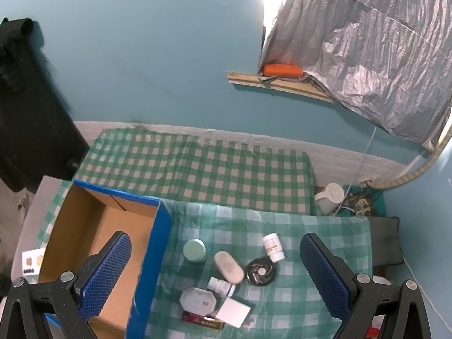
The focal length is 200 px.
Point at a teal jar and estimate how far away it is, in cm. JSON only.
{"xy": [194, 250], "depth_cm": 34.2}
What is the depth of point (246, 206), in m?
0.82
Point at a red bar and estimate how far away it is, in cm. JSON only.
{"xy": [203, 319], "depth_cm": 31.4}
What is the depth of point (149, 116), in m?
0.95
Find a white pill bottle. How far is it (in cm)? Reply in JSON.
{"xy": [273, 246], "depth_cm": 37.3}
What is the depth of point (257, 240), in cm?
41.1
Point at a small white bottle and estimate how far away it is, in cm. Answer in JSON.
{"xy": [221, 285], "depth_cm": 34.0}
